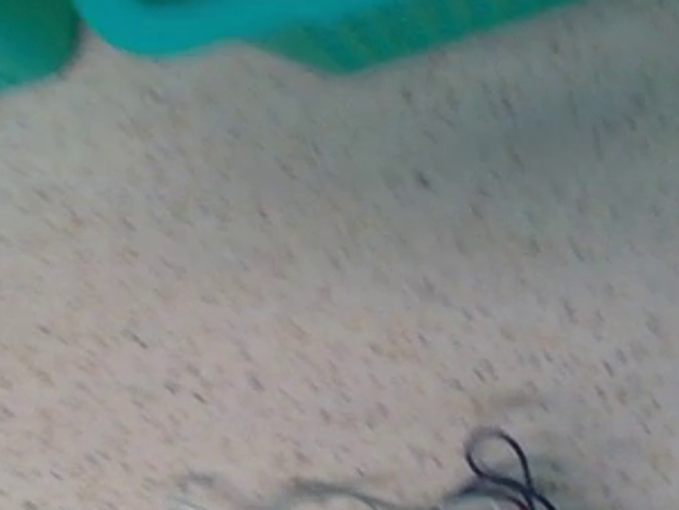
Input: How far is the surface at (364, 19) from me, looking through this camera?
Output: About 25.0 cm.
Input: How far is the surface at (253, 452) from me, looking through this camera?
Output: About 28.9 cm.
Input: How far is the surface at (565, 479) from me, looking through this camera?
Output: About 26.1 cm.
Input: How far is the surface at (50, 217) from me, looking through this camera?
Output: About 33.7 cm.
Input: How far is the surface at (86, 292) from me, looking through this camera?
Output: About 32.3 cm.
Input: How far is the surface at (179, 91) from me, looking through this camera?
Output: About 33.4 cm.
